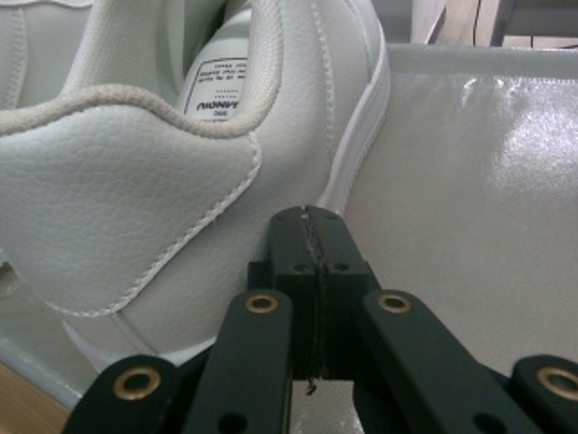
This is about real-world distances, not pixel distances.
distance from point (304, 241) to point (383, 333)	3.1 cm.
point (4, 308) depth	15.7 cm.
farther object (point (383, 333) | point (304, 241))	Point (304, 241).
